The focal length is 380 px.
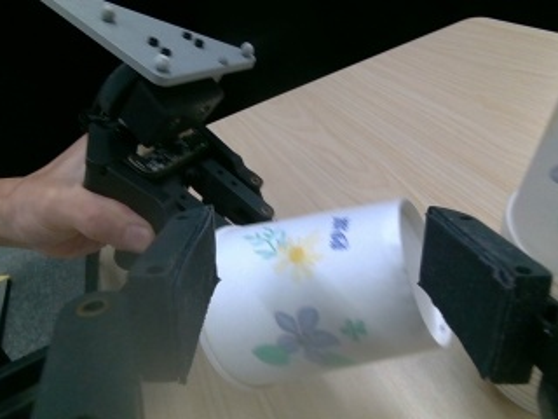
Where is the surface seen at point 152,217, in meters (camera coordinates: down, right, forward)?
(0.004, -0.061, 0.183)

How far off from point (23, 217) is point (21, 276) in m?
1.275

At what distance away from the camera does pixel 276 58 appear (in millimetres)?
851

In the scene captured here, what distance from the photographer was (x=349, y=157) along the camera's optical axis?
1.230 ft

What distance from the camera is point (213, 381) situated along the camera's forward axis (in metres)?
0.236

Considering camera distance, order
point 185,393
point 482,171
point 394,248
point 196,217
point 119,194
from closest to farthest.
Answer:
1. point 196,217
2. point 394,248
3. point 119,194
4. point 185,393
5. point 482,171

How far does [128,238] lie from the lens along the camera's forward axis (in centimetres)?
18.3

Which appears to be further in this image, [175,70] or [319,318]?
[175,70]

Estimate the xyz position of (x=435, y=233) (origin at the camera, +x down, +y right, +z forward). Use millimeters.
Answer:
(6, 38, 92)

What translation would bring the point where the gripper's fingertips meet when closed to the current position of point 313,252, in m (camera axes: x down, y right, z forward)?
(0.009, 0.001, 0.022)

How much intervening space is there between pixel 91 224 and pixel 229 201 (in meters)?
0.070

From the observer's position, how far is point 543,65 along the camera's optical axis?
42.8cm

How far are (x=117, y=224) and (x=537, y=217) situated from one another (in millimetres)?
177

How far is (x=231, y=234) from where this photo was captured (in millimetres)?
161

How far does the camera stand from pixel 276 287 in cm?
13.7

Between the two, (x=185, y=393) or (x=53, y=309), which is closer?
(x=185, y=393)

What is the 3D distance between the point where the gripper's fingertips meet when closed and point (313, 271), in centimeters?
2.5

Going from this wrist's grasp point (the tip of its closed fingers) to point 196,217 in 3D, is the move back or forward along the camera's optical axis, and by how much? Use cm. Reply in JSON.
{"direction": "back", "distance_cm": 2.2}

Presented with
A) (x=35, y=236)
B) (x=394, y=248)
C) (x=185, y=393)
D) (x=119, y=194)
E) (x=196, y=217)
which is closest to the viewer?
(x=196, y=217)

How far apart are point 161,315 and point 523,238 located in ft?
0.452

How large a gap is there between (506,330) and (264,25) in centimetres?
84.3

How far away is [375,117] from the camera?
418 millimetres

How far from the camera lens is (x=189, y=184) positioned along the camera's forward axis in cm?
21.7

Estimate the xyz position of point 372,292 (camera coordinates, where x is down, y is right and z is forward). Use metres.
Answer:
(0.028, 0.031, 0.127)

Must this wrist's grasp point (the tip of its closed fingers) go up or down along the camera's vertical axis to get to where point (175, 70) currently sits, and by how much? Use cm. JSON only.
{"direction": "up", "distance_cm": 6.5}

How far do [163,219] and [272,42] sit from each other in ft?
2.451

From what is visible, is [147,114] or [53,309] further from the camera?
[53,309]
